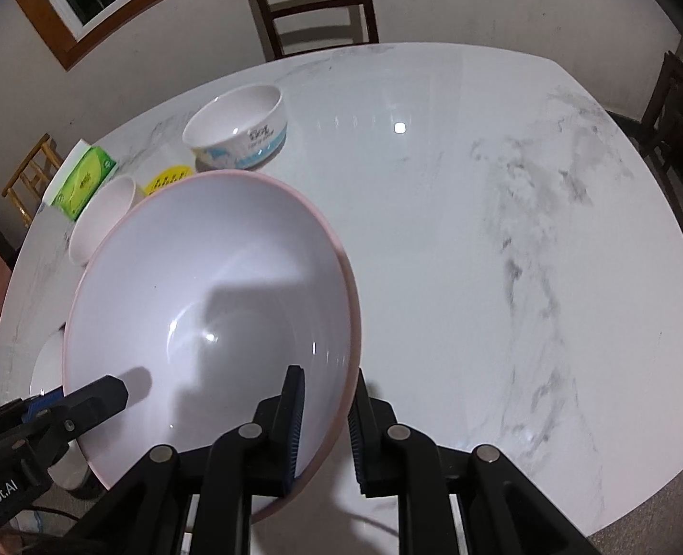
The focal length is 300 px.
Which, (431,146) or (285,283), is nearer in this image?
(285,283)

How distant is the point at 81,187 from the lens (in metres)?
0.337

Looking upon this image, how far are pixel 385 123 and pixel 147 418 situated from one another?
13.55 inches

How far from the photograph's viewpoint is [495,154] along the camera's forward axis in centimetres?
25.6

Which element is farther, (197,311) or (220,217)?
(197,311)

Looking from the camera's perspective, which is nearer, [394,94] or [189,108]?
[394,94]

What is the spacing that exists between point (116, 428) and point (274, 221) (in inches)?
5.64

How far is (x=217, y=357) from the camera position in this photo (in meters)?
0.160

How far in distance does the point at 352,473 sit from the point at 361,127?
0.324 meters

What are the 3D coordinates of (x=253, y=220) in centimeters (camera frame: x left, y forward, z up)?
(4.4, 14.0, 2.9)

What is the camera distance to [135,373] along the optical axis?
134mm

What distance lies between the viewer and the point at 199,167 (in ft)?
1.045

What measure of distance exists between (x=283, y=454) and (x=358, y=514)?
13.5cm

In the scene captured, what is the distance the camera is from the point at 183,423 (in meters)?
0.141

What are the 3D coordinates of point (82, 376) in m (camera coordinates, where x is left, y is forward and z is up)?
(0.136, 0.103, -0.050)

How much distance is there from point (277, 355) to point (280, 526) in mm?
130

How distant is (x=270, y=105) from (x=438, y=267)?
25.2 cm

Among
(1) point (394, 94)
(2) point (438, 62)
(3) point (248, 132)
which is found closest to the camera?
(3) point (248, 132)

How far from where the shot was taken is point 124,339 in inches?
5.25

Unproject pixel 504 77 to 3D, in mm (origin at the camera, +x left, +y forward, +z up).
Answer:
(-257, 328, 315)

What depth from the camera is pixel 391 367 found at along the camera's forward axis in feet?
0.615

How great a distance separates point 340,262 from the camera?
0.102 meters

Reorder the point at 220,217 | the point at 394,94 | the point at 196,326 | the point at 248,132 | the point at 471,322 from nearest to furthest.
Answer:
the point at 220,217
the point at 196,326
the point at 471,322
the point at 248,132
the point at 394,94
